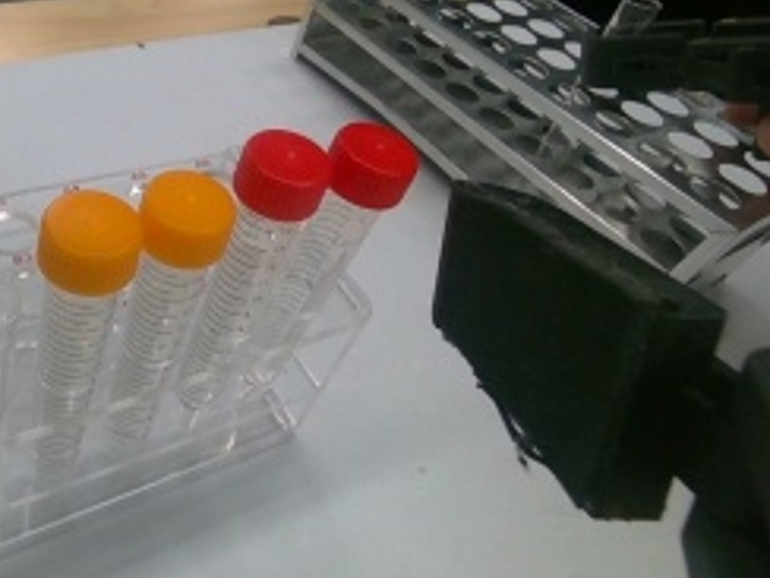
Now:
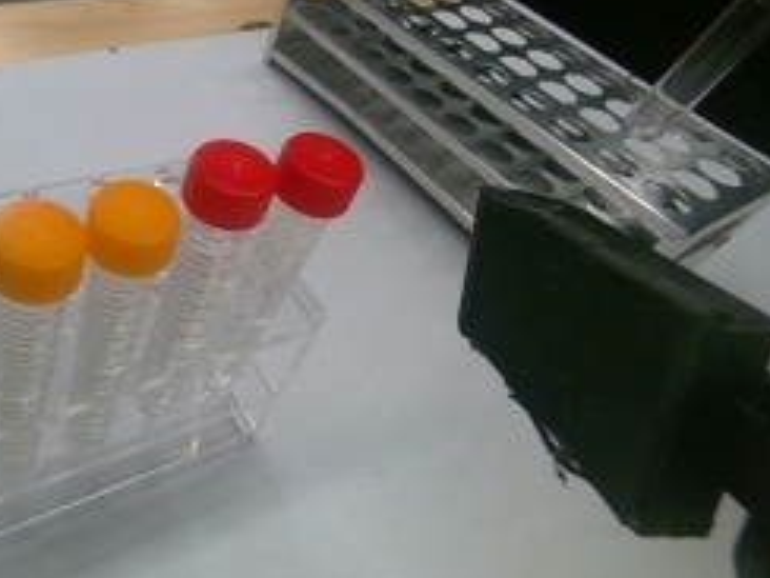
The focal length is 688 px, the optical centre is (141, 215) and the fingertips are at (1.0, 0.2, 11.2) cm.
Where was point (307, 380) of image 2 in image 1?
[350, 376]
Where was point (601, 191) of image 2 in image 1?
[641, 185]
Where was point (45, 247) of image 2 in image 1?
[102, 238]
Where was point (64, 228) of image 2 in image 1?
[120, 219]
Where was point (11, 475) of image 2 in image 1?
[52, 470]
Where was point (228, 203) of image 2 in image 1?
[282, 194]
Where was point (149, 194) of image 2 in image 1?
[203, 184]
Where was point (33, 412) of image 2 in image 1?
[79, 406]
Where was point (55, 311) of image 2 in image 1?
[109, 302]
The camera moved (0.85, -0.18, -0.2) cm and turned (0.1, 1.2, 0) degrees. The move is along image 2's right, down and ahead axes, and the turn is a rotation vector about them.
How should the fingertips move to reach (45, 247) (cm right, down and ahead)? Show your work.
Same point in image 1: (102, 238)
Lens distortion: small
With the camera's turn undone = (102, 238) rotated by (-0.1, -1.2, 0) degrees = (88, 239)
Disparity in x = 88 − 45 = 43 px
Pixels from centre = 88 − 141 = -53 px
Depth = (focal length × move right − pixels from centre × move ahead) / disparity = (688 × 0.85 − (-53) × (-0.2)) / 43 = (584.8 − 10.6) / 43 = 574.2 / 43 = 13.4 cm
Right of the camera = (x − centre x) × depth / focal length = (45 − 141) × 13.4 / 688 = -1.9 cm
Down from the camera = (y − centre y) × depth / focal length = (247 − 215) × 13.4 / 688 = 0.6 cm
Offset = (right, down, depth) − fingertips = (-1.9, 0.6, 13.4) − (1.0, 0.2, 11.2) = (-2.9, 0.4, 2.2) cm
Would the fingertips close on that exact spot? no
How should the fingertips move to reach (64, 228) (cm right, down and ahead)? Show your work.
Same point in image 1: (120, 219)
Lens distortion: small
With the camera's turn undone = (120, 219) rotated by (-0.1, -1.2, 0) degrees = (106, 220)
Disparity in x = 106 − 64 = 42 px
Pixels from centre = 106 − 141 = -35 px
Depth = (focal length × move right − pixels from centre × move ahead) / disparity = (688 × 0.85 − (-35) × (-0.2)) / 42 = (584.8 − 7) / 42 = 577.8 / 42 = 13.8 cm
Right of the camera = (x − centre x) × depth / focal length = (64 − 141) × 13.8 / 688 = -1.5 cm
Down from the camera = (y − centre y) × depth / focal length = (228 − 215) × 13.8 / 688 = 0.3 cm
Offset = (right, down, depth) − fingertips = (-1.5, 0.3, 13.8) − (1.0, 0.2, 11.2) = (-2.5, 0.1, 2.6) cm
Would the fingertips close on that exact spot? no
